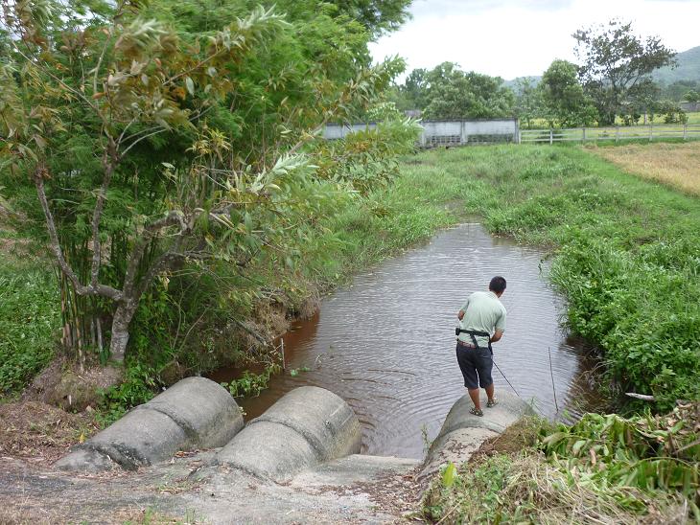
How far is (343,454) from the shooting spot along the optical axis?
756 cm

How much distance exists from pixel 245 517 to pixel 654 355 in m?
5.06

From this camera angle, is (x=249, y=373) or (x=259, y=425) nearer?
(x=259, y=425)

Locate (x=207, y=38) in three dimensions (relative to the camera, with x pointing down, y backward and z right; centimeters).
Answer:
(-251, -774, -160)

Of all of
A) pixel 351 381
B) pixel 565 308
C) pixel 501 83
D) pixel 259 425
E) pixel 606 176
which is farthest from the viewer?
pixel 501 83

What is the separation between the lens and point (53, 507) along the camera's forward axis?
518 centimetres

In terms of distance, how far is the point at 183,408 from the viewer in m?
7.44

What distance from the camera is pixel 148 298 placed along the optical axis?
8930 mm

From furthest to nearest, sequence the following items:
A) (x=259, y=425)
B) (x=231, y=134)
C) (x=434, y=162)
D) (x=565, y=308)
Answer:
(x=434, y=162) > (x=565, y=308) > (x=231, y=134) > (x=259, y=425)

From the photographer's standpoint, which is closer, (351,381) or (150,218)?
(150,218)

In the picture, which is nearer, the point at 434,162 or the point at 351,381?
the point at 351,381

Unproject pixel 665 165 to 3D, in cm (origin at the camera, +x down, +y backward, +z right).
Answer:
(-378, -2681, 1223)

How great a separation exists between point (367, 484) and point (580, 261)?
7.79 m

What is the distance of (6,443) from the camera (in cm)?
692

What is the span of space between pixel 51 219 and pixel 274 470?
3.69m

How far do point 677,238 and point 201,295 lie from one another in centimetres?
1024

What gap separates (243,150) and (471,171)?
72.7 ft

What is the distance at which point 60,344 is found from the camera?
865cm

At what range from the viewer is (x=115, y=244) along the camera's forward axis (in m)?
8.88

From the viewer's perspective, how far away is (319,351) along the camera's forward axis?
1145 cm

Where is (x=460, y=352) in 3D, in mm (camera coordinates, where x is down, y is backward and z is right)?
(954, -7344, 1178)

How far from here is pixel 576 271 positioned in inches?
487

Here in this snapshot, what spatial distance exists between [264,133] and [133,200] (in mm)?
1869
